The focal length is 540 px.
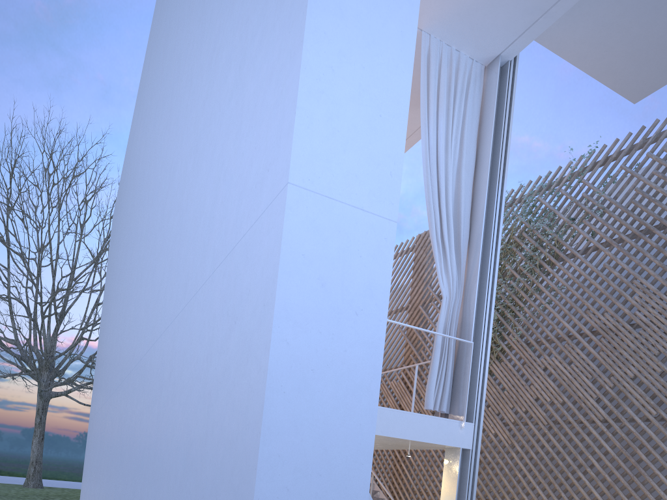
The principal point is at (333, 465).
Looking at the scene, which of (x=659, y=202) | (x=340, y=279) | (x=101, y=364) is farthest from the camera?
(x=101, y=364)

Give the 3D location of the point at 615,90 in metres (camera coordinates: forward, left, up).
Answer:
(3.86, -2.03, 2.70)

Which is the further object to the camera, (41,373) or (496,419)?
(41,373)

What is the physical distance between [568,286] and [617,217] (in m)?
0.64

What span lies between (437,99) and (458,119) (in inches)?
7.0

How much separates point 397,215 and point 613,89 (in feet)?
13.9

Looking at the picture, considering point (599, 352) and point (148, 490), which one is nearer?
point (148, 490)

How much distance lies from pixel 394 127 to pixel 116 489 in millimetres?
2276

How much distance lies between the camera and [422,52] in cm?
327

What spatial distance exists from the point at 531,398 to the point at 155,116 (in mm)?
3776

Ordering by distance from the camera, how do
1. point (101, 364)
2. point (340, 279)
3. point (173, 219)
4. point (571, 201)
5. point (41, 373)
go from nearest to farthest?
point (340, 279) < point (173, 219) < point (571, 201) < point (101, 364) < point (41, 373)

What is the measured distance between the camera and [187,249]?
1.52m

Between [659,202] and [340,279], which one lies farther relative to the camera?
[659,202]

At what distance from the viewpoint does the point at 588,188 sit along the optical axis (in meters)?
4.85

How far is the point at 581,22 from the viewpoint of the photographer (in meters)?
3.35

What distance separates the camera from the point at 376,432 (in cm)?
305

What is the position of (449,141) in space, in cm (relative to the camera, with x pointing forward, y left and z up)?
(335, -73, 203)

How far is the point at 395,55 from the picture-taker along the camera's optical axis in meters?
0.86

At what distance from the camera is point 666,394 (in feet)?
13.3

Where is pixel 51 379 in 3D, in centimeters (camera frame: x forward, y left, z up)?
(1271, 668, 203)

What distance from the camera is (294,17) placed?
0.85 m

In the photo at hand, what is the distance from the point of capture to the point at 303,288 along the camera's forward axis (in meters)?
0.80

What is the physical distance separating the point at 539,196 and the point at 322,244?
17.6ft
